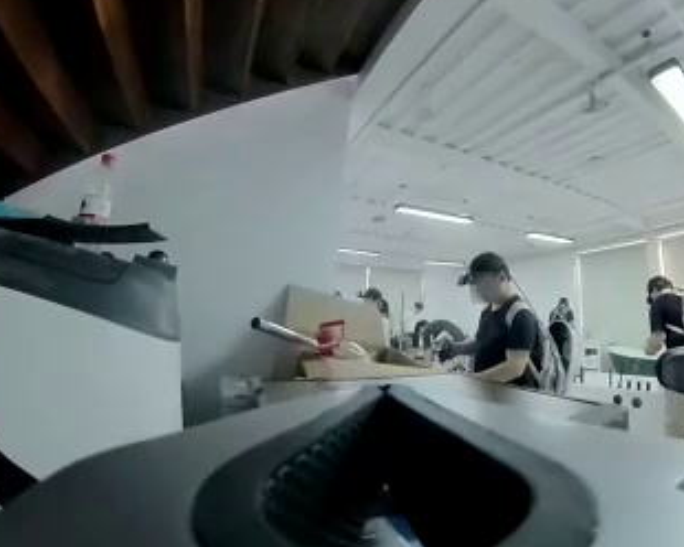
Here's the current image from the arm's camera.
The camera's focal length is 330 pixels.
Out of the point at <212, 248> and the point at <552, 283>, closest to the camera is the point at <212, 248>.
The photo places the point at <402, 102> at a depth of 238cm.
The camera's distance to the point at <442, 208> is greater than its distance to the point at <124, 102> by 308cm.
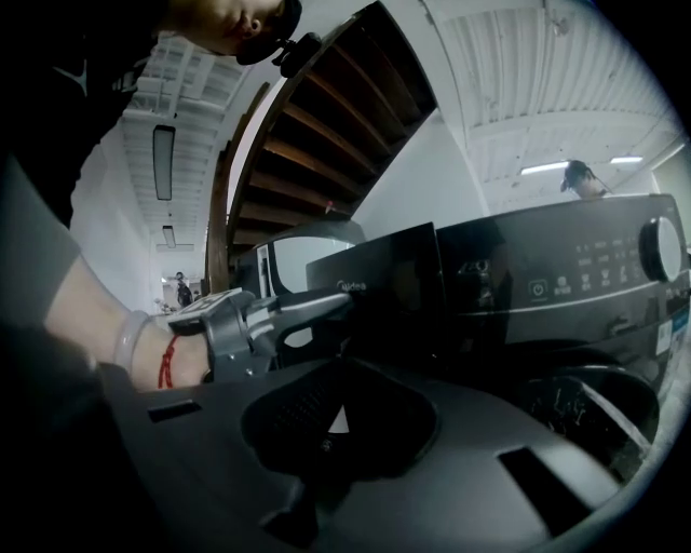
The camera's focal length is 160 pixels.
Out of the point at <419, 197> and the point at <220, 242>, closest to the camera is the point at <220, 242>.
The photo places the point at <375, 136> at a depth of 121cm.
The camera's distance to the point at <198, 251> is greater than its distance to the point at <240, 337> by 364cm.
